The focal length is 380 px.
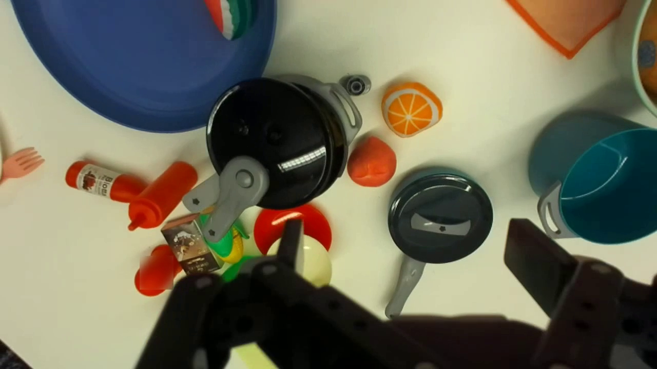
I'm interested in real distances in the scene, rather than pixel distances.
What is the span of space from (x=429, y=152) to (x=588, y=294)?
333 mm

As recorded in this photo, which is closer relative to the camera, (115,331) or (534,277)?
(534,277)

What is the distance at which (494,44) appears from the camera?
1.216 ft

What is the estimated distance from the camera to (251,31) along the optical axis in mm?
366

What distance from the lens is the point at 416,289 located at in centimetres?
49.8

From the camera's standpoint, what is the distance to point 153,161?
44.5cm

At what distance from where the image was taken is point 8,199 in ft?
1.569

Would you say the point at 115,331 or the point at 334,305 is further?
the point at 115,331

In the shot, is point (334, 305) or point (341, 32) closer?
point (334, 305)

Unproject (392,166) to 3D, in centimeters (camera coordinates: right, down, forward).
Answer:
(6.4, -2.0, 38.8)

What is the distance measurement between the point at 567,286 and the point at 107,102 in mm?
436

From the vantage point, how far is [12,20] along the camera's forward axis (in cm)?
38.9

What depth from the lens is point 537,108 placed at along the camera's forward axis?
0.393 m

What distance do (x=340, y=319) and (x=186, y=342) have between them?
3.6 centimetres

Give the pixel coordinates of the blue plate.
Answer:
[138, 56]

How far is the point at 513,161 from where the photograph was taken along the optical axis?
41.8cm

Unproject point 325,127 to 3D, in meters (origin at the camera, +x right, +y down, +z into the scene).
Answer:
(-0.004, -0.048, 0.309)

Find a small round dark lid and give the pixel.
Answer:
[442, 204]

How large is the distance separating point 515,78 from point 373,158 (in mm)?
165

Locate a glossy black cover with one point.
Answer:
(272,136)
